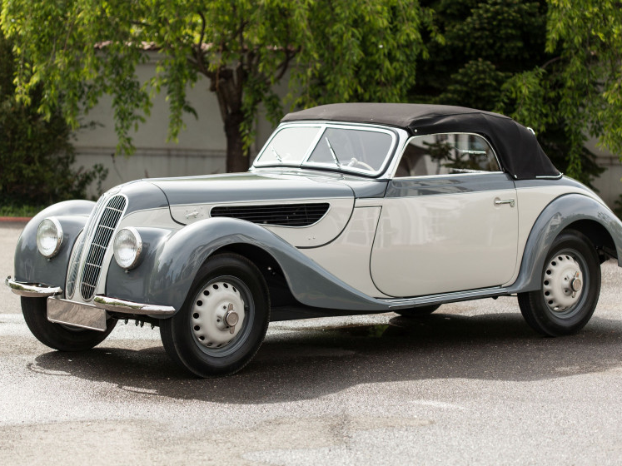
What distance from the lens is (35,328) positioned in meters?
6.85

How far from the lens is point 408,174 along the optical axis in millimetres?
7209

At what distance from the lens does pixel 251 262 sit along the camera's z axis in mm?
6281

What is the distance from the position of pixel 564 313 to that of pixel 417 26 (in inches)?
347

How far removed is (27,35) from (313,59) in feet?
14.4

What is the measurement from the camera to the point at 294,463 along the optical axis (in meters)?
4.59

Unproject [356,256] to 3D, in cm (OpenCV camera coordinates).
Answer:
(32, 16, 681)

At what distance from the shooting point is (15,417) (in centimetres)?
535

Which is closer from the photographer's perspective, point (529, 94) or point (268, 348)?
point (268, 348)

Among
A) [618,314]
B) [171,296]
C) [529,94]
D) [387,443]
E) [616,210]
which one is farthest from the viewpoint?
[616,210]

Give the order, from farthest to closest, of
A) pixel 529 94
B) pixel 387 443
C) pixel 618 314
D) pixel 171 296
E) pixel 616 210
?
pixel 616 210 > pixel 529 94 > pixel 618 314 > pixel 171 296 > pixel 387 443

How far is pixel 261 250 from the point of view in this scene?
20.7 ft

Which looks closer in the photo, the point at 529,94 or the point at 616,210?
the point at 529,94

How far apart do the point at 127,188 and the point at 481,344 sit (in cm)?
299

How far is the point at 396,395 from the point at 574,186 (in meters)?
3.08

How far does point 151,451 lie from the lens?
476 cm

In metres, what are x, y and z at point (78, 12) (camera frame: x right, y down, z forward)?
(-3.45, -3.28, 14.58)

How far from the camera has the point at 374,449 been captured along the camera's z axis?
4.81 metres

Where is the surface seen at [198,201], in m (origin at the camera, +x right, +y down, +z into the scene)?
(-0.73, -0.20, 6.34)

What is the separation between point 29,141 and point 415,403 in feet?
44.6

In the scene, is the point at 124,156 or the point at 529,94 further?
the point at 124,156

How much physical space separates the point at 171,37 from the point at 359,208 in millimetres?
8296

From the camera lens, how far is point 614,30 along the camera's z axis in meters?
13.5
